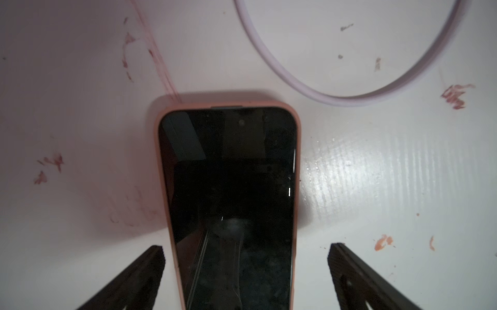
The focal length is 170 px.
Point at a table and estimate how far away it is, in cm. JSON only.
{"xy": [80, 121], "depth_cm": 9.7}
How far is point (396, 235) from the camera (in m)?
0.119
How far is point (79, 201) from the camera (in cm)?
10.8
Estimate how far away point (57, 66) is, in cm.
9.0
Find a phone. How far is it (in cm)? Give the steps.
Pixel: (228, 174)
Endpoints: (164, 205), (297, 205)
Size in the image = 297 - 164 = 133 px
True size: about 7.8 cm
Distance = focal length * true size / size in the image = 170 * 7.8 / 133 = 10.0 cm
